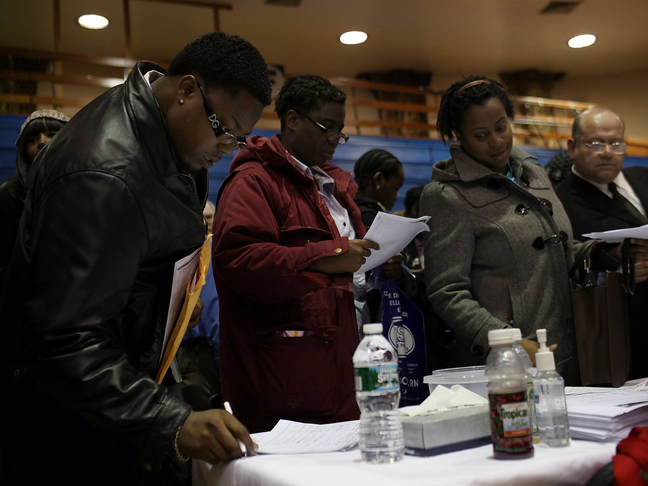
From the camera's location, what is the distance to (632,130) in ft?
35.4

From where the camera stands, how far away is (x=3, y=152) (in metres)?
5.18

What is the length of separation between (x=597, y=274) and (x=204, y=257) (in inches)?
51.4

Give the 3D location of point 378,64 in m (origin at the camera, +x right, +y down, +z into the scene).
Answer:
(0.86, -2.83, 9.70)

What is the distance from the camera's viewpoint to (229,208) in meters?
1.62

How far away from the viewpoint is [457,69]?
1011cm

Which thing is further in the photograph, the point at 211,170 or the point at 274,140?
the point at 211,170

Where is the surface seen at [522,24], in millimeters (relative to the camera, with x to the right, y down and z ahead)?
(2762, -3036, 8478)

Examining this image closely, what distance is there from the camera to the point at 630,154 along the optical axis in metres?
9.93

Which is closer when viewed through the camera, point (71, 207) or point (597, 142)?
point (71, 207)

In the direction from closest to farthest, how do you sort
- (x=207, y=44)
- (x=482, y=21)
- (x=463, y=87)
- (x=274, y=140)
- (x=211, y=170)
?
1. (x=207, y=44)
2. (x=274, y=140)
3. (x=463, y=87)
4. (x=211, y=170)
5. (x=482, y=21)

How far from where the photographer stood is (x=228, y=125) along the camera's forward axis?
1.30 m

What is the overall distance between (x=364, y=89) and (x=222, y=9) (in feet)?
10.8

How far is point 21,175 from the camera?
7.00 ft

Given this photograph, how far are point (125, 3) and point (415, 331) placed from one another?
652cm

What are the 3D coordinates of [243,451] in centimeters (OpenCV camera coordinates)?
(-14, 36, 106)

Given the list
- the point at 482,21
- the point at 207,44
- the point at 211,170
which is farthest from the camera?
the point at 482,21

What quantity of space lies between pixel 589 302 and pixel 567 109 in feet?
29.9

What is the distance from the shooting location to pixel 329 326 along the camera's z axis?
1.63m

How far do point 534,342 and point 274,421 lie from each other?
76 cm

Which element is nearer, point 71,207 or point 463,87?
point 71,207

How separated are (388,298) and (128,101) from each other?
1.18m

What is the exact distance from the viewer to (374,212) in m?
2.67
